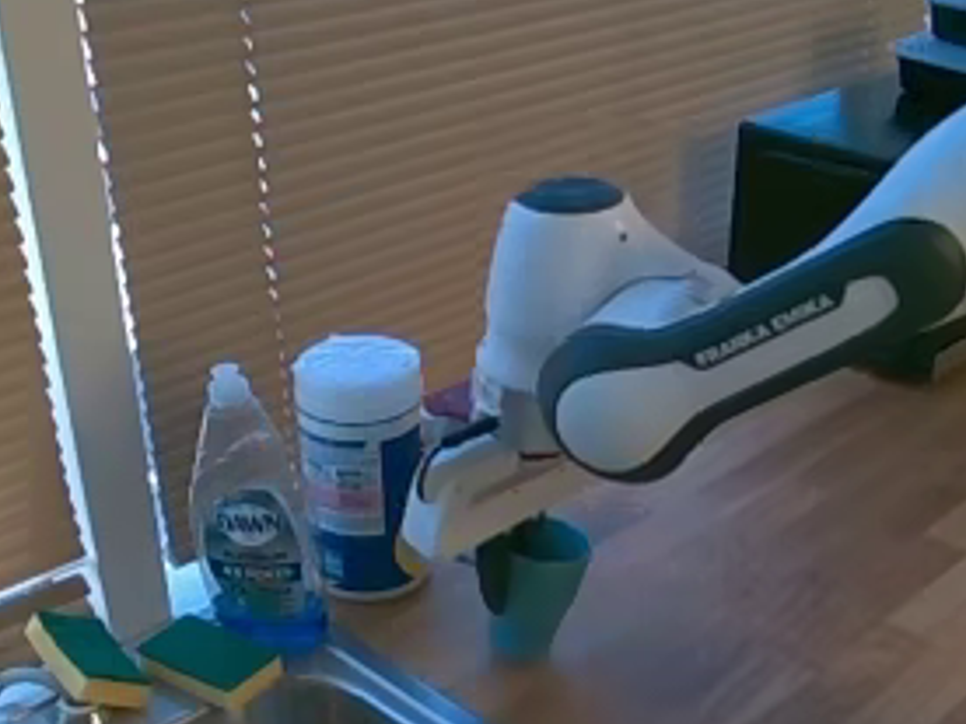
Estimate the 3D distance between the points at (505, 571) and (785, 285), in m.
0.382
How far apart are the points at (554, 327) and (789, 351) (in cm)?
18.2
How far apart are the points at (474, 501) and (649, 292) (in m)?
0.198
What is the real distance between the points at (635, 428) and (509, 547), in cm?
26.3
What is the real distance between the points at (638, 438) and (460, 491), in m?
0.175
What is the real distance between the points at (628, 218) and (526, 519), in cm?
25.9
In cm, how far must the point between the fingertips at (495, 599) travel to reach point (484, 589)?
1.9
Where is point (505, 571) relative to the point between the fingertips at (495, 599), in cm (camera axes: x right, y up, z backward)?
0.7, 2.3, 3.2
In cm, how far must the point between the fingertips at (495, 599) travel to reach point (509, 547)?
6.5
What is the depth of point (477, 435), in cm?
95.1
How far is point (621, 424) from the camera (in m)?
0.808
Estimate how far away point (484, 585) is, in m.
1.080
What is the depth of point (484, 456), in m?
0.955
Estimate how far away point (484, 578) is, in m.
1.074
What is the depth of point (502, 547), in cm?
104.2
